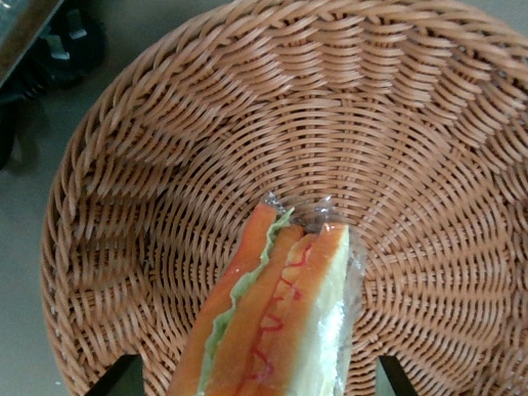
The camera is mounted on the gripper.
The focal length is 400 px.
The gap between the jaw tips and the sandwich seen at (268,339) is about 2.3 cm.
